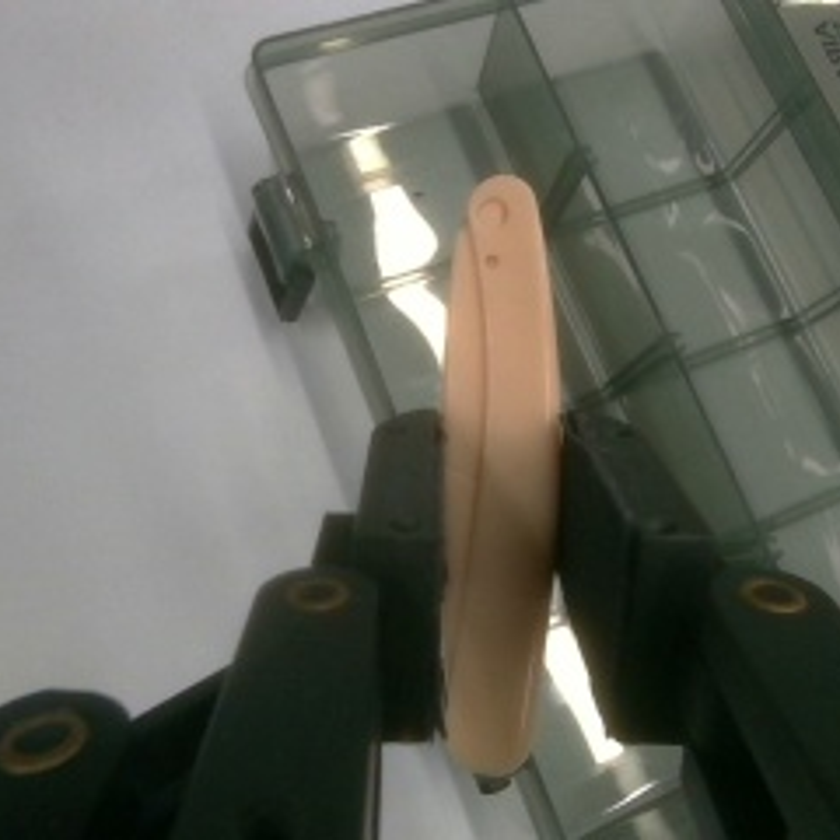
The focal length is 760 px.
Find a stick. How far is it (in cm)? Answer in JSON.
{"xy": [502, 351], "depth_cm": 8.6}
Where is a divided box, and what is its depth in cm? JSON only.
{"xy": [813, 295], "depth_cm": 21.1}
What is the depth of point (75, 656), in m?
0.176
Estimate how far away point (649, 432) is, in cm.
19.4
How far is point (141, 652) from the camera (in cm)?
17.8
